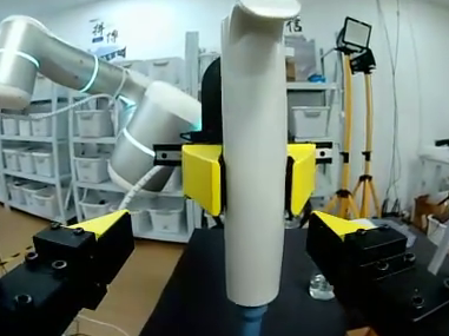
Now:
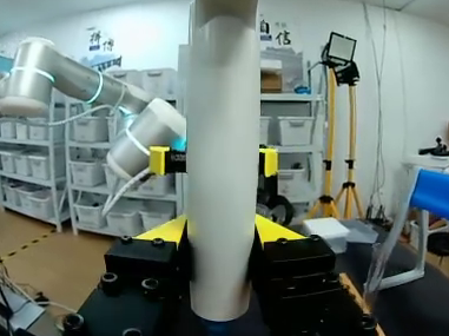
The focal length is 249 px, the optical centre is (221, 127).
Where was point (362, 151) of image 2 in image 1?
[378, 142]
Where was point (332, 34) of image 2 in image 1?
[347, 19]
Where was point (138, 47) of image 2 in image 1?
[143, 37]
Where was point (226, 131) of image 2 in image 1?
moved
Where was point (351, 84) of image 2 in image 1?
[367, 72]
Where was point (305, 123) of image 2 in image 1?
[321, 113]
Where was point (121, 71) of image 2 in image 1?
[126, 62]
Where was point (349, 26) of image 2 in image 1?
[361, 13]
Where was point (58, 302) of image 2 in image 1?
hidden
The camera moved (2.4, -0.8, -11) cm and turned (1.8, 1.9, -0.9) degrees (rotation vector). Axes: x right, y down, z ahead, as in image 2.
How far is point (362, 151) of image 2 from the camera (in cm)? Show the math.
Match in image 1: (378, 142)
Lens distortion: too large to triangulate
Depth ≈ 234.9 cm
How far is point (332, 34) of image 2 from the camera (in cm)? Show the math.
Match in image 1: (347, 19)
Lens distortion: too large to triangulate
Depth ≈ 162.8 cm
